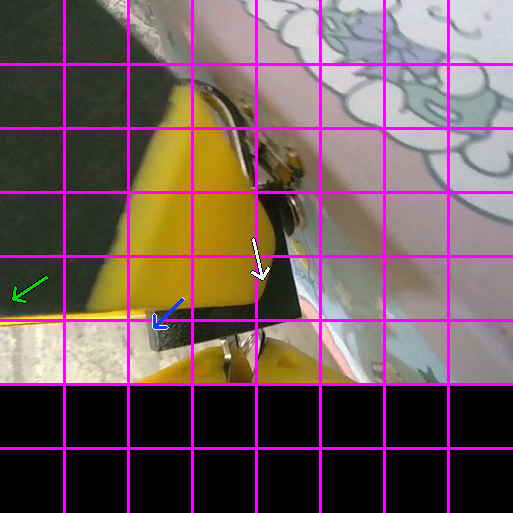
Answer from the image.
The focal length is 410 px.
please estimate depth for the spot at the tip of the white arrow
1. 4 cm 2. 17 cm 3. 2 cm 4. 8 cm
4
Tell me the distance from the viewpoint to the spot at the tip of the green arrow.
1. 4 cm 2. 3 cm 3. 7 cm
1
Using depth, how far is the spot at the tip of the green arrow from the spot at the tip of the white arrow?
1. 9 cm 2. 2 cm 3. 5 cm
3
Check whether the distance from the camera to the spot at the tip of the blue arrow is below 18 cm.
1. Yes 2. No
1
